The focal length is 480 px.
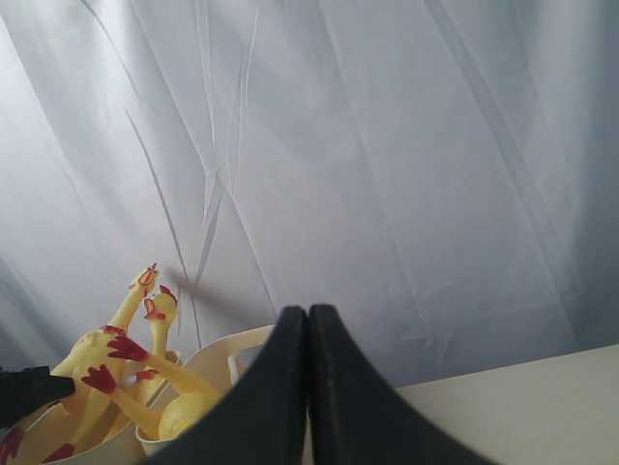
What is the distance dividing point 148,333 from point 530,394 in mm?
667

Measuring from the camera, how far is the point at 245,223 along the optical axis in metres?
0.836

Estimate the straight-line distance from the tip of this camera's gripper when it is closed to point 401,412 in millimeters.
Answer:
50

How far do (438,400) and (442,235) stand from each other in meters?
0.258

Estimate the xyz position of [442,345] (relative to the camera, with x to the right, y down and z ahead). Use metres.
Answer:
(0.236, 0.233, 0.840)

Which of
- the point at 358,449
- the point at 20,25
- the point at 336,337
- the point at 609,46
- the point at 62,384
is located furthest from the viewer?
the point at 20,25

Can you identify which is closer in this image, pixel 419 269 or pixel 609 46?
pixel 609 46

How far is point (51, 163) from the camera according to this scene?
0.868 meters

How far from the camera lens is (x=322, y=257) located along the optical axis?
0.833 metres

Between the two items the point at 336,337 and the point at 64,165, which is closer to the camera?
the point at 336,337

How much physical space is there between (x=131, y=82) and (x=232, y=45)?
7.38 inches

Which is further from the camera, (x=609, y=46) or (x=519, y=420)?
(x=609, y=46)

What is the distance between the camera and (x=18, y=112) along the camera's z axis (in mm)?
854

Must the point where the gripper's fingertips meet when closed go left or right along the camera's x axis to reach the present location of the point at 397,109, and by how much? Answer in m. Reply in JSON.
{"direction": "right", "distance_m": 0.142}

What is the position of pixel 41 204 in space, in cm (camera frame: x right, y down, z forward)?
(-49.8, -1.3, 89.7)

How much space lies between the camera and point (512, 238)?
777 mm

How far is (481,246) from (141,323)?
0.638 metres

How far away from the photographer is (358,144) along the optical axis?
2.544 feet

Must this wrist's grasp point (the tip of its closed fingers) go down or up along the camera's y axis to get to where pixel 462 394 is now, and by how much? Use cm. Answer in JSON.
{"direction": "down", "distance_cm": 22.2}

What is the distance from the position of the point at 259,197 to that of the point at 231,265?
0.458 ft

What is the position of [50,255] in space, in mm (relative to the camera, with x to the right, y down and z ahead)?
(-494, 83, 923)

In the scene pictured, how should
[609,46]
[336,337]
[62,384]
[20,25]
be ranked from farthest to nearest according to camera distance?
[20,25] → [609,46] → [62,384] → [336,337]

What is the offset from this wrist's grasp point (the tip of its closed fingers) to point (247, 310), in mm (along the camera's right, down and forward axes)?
(-112, 149, 759)

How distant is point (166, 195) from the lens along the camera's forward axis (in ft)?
2.767

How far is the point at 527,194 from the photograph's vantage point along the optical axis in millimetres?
756

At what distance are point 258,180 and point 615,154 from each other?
55.2 cm

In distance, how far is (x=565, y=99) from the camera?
711 mm
